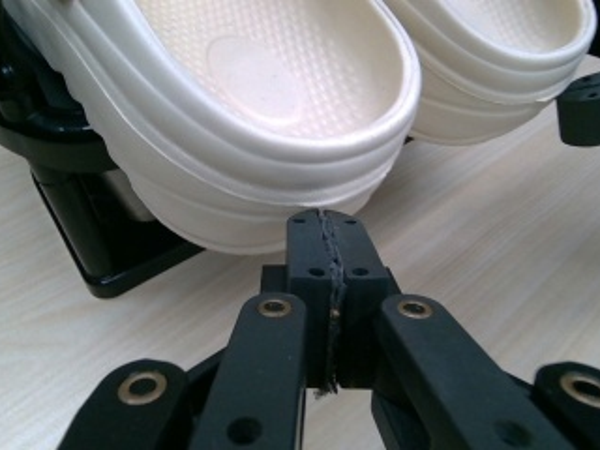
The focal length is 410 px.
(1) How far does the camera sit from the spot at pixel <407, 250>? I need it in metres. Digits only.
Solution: 0.251
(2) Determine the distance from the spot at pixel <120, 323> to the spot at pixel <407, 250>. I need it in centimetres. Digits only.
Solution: 16.9
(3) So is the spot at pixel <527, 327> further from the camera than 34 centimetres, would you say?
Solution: No
